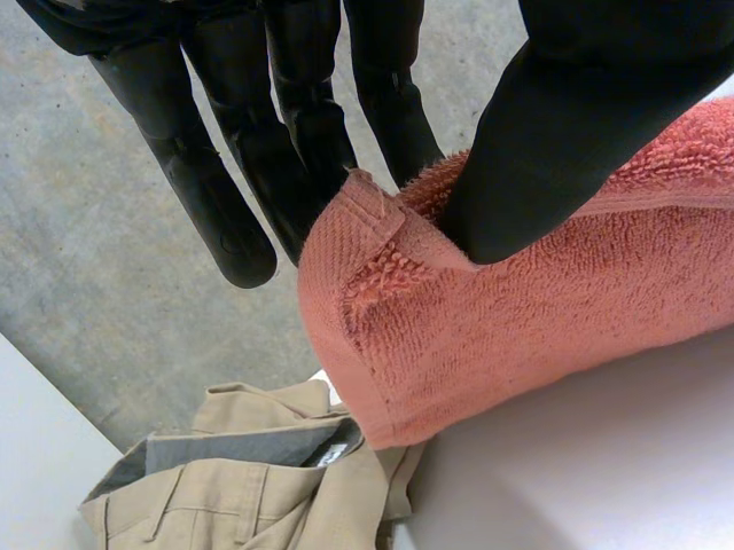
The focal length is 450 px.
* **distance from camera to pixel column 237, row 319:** 63.9 centimeters.
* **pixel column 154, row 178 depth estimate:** 59.2 centimeters.
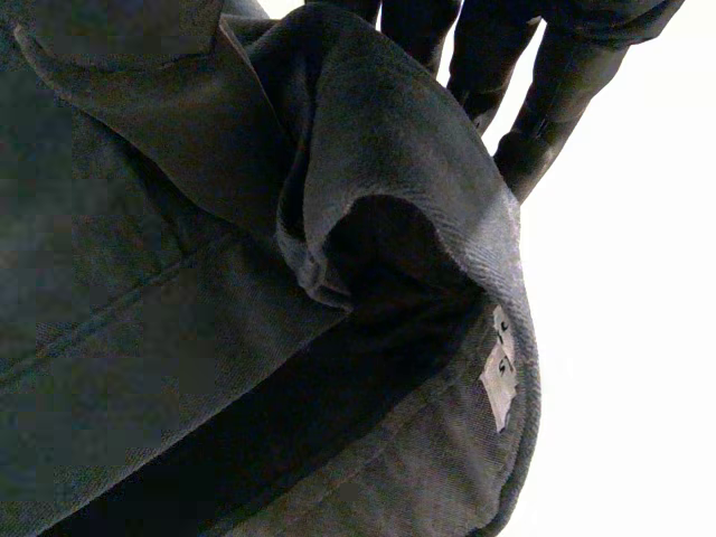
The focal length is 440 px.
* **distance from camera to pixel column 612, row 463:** 72.4 centimeters.
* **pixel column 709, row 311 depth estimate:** 75.6 centimeters.
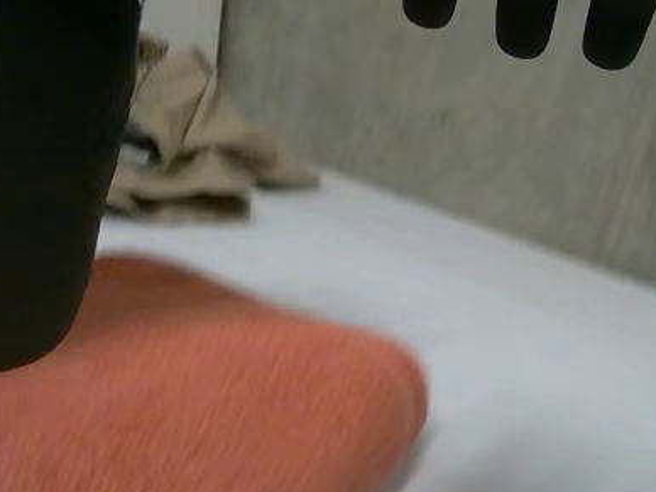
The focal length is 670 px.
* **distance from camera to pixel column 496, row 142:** 67.9 centimeters.
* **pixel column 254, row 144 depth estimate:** 63.7 centimeters.
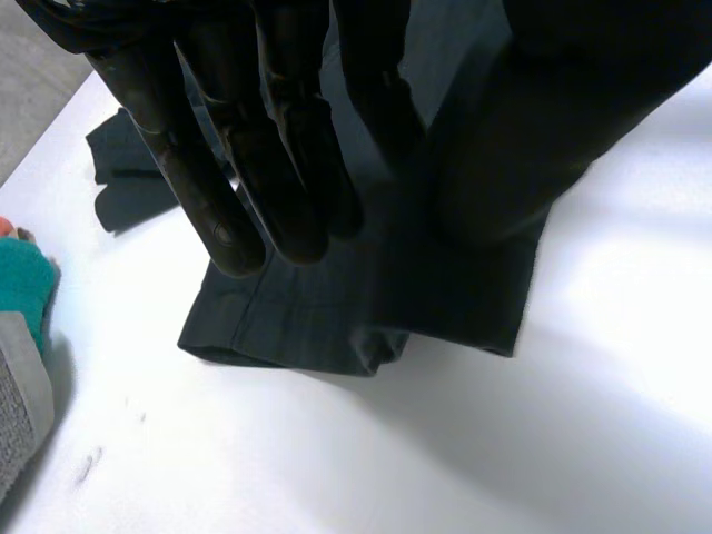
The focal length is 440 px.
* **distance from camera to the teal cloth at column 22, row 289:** 37.2 centimeters.
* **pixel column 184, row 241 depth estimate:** 34.4 centimeters.
